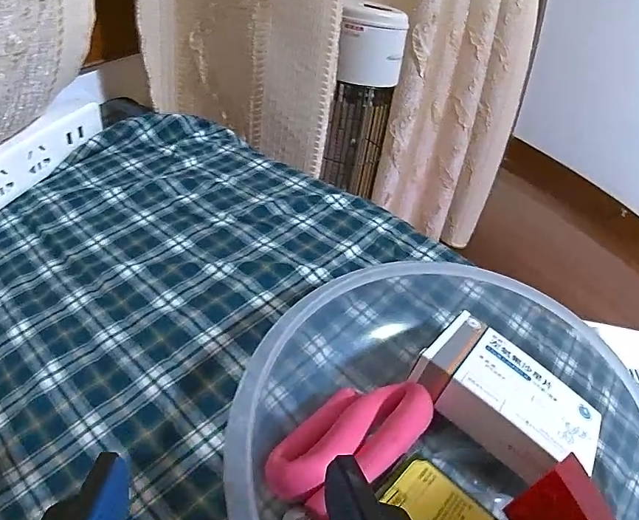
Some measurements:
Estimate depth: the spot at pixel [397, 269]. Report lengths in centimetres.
About 24.2 cm.
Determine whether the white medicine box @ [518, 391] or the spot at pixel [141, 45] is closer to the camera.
The white medicine box @ [518, 391] is closer.
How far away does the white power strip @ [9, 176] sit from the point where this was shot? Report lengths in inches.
That's 11.5 in.
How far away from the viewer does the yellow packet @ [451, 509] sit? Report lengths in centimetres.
Roughly 14.0 cm from the viewpoint.
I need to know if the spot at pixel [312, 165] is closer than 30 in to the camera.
yes
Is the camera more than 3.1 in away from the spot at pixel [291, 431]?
yes
